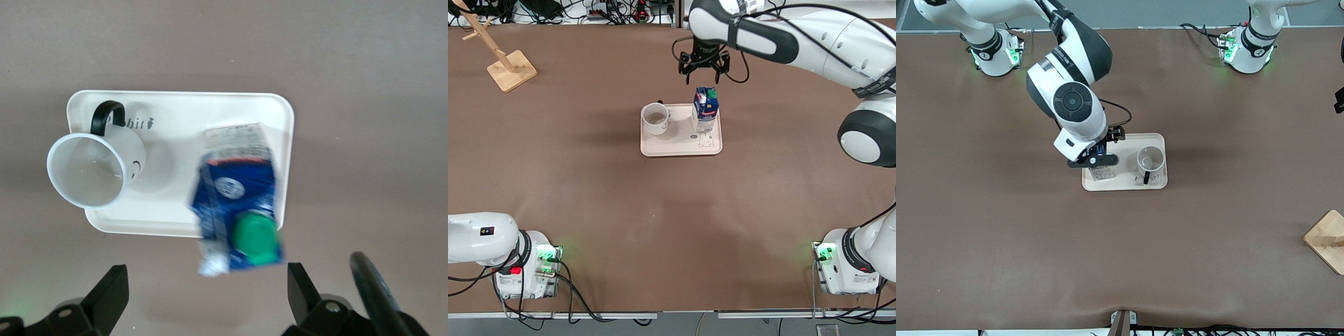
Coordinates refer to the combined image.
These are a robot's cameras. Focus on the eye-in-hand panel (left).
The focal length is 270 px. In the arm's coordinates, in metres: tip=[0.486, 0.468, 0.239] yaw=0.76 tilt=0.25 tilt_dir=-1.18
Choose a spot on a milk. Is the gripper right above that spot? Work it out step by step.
Milk: at (236, 207)
Spot straight below the gripper: (219, 212)
Error right in the picture ≈ 0.014 m
Error up in the picture ≈ 0.003 m
Picture right, in the arm's axes = (cos(yaw), sin(yaw)) = (cos(0.76), sin(0.76)) = (0.725, 0.689)
Picture up, in the arm's axes = (-sin(yaw), cos(yaw)) = (-0.689, 0.725)
Move = error right × picture right + error up × picture up = 0.014 × (0.725, 0.689) + 0.003 × (-0.689, 0.725) = (0.008, 0.012) m
New position = tip + move = (0.486, 0.468) + (0.008, 0.012) = (0.494, 0.480) m
Distance to move = √(0.008² + 0.012²) = 0.014 m
Lined up (within 0.02 m)? 0.014 < 0.02, so yes
